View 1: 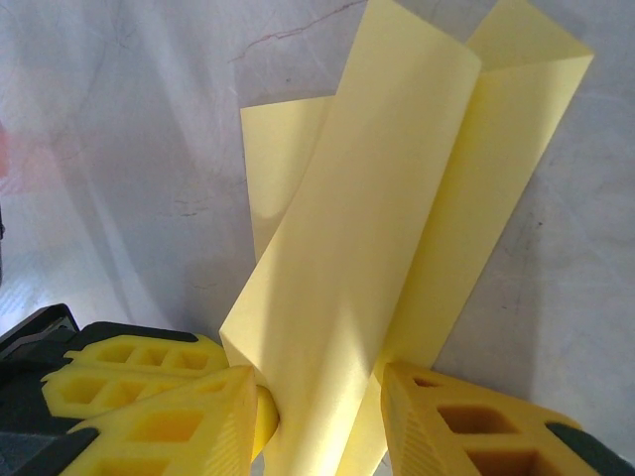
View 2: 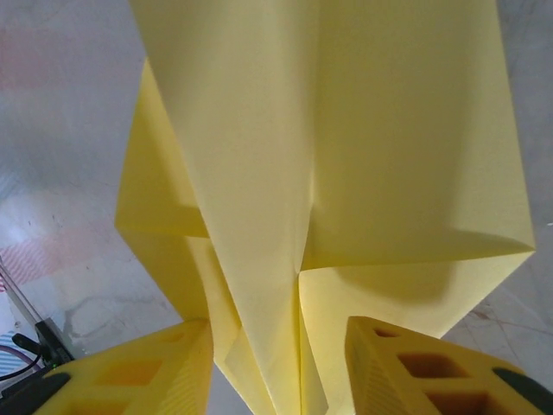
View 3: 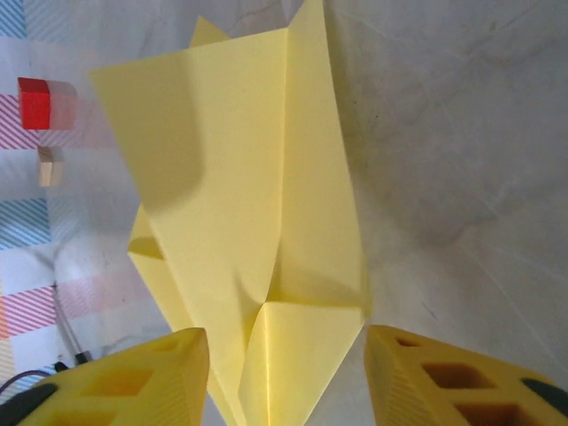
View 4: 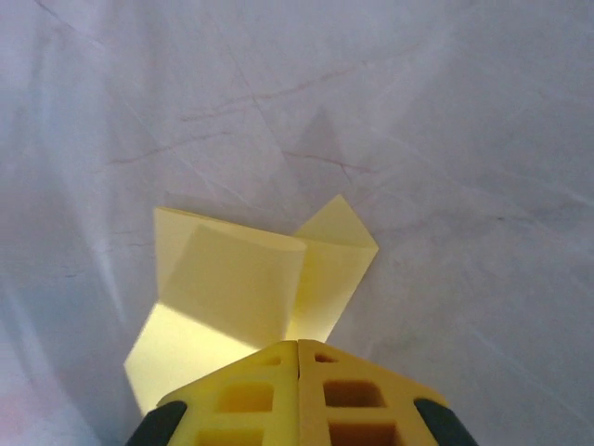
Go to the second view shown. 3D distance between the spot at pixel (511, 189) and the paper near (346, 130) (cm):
4
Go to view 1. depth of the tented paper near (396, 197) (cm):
7
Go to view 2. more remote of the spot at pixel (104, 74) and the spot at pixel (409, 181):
spot at pixel (104, 74)
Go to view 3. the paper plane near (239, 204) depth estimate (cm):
12
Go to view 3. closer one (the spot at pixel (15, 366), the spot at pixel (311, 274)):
spot at pixel (311, 274)
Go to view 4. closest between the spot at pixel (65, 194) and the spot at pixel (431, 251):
spot at pixel (431, 251)
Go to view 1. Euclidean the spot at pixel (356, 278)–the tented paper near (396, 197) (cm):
2
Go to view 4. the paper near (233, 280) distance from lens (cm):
10
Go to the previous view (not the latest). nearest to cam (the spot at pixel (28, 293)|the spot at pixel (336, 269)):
spot at pixel (336, 269)
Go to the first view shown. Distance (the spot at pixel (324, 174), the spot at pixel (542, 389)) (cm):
6
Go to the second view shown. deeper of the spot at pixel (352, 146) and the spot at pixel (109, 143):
spot at pixel (109, 143)
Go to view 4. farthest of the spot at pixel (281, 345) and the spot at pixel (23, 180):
spot at pixel (23, 180)
